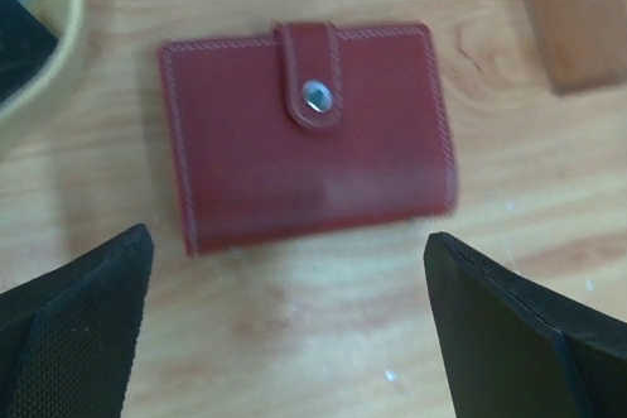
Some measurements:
### Is the dark red card holder at pixel (314, 144) more than 4 cm in width? True or false?
true

### What's the depth to the dark red card holder at pixel (314, 144)? Roughly is fine.
~19 cm

